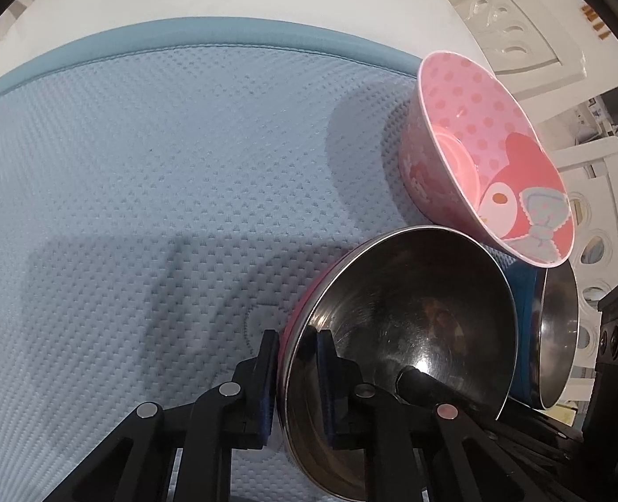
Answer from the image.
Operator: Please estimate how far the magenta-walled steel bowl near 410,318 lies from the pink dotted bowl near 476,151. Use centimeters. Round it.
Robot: 14 centimeters
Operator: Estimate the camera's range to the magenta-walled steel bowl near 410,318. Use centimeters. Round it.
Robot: 12 centimeters
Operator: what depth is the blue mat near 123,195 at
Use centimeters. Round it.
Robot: 10 centimeters
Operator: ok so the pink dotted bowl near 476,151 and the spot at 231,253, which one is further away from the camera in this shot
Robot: the pink dotted bowl near 476,151
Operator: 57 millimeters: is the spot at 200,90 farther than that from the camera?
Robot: yes
